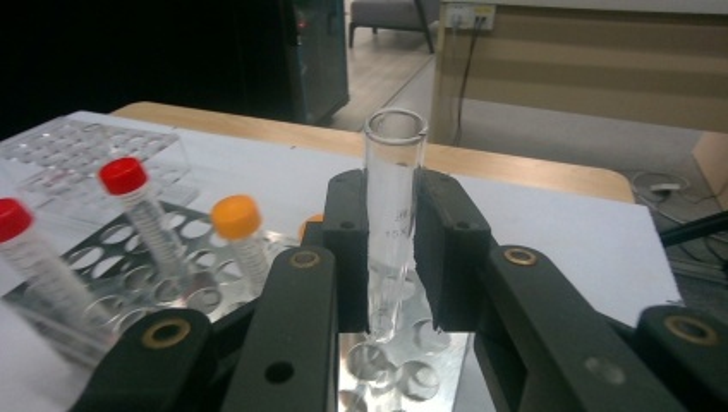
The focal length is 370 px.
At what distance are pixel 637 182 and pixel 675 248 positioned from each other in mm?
401

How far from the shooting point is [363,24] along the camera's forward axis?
340.9cm

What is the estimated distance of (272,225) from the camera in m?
0.362

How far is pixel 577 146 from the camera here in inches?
74.34

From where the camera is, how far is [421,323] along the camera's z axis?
0.182m

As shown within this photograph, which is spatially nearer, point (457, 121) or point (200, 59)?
point (200, 59)

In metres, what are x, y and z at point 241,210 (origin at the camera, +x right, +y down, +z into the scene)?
(-0.055, 0.002, 0.169)

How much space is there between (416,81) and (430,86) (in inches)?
5.58

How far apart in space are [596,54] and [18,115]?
1.715 m

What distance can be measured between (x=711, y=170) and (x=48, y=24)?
238.3 cm

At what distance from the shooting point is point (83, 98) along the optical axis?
3.423ft

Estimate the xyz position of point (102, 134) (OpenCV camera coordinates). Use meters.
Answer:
(-0.264, -0.072, 0.374)

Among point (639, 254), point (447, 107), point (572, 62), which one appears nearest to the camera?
point (639, 254)

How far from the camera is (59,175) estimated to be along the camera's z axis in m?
0.348

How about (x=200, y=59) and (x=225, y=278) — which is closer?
(x=225, y=278)

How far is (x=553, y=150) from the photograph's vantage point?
1.861m

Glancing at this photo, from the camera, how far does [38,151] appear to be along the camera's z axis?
0.353 meters

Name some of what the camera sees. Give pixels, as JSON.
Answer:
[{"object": "open glass tube", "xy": [392, 213]}]
